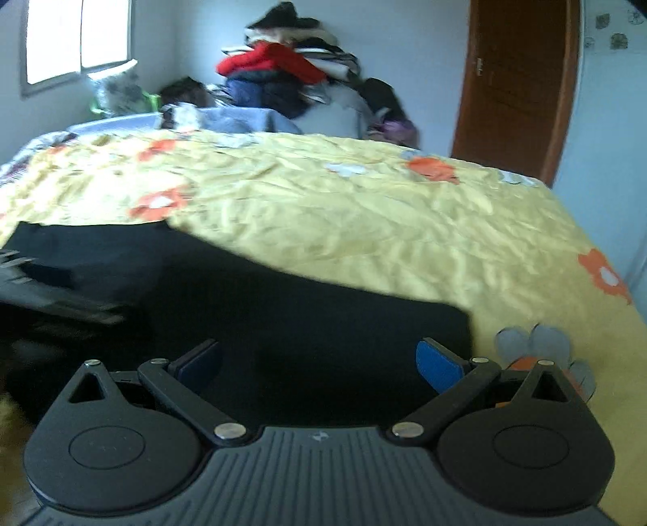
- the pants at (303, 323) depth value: 7.4 inches
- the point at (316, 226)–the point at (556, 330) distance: 9.4 inches
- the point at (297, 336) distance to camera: 7.1 inches
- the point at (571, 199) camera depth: 32.1 inches
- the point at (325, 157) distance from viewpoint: 18.8 inches
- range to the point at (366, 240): 11.0 inches
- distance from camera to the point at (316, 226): 11.7 inches
